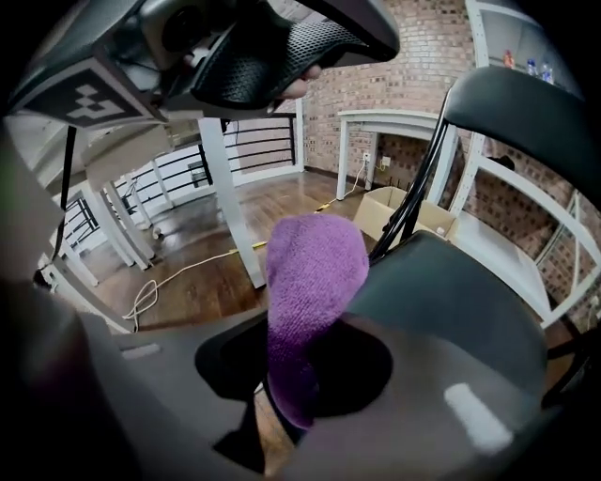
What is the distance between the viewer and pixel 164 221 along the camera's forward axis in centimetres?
127.2

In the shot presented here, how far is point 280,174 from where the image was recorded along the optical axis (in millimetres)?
2264

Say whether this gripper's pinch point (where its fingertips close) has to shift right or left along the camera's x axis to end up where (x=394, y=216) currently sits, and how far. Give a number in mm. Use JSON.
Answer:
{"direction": "right", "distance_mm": 171}

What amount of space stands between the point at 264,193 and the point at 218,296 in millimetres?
1289

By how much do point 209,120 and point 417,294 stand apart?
483 millimetres

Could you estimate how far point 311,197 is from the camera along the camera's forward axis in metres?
1.389

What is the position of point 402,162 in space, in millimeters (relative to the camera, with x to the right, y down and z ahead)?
(1005, -711, 1084)

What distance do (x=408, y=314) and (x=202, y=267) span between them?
0.904 m

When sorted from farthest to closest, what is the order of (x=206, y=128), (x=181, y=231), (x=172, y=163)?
(x=172, y=163), (x=181, y=231), (x=206, y=128)

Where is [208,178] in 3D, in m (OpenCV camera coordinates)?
(-1.234, -0.811, 1.706)

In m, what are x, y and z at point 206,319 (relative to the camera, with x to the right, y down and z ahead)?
(-0.379, 0.345, 0.486)

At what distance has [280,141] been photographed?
6.848 feet

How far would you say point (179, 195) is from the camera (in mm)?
1576

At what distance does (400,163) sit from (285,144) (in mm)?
1813

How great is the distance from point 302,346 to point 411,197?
0.824 ft

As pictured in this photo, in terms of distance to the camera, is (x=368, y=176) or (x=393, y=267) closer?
(x=393, y=267)

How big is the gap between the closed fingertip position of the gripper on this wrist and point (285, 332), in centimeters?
4.1

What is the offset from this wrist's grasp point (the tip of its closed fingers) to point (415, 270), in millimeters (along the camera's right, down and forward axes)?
(170, -8, 54)

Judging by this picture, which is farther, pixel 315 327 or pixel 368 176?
pixel 368 176

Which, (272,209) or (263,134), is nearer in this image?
(272,209)

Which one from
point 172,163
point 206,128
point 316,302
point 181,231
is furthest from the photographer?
point 172,163

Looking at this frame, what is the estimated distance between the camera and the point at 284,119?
195.9 cm

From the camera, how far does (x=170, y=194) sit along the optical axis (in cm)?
154.9

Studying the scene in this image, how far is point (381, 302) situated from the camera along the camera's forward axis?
132 mm

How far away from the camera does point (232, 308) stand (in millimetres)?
533

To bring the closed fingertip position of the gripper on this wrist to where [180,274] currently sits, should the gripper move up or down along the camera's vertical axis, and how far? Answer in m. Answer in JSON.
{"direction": "down", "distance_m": 0.164}

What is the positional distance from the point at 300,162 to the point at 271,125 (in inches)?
31.91
